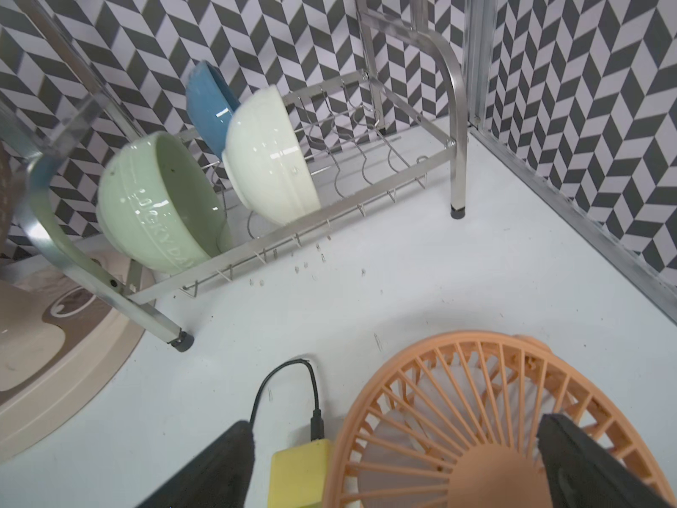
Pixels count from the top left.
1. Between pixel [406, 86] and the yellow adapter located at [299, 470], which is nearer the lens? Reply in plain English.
I'd say the yellow adapter located at [299, 470].
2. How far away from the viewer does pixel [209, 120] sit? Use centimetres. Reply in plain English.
30cm from the camera.
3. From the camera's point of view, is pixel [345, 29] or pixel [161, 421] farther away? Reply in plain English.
I'd go with pixel [345, 29].
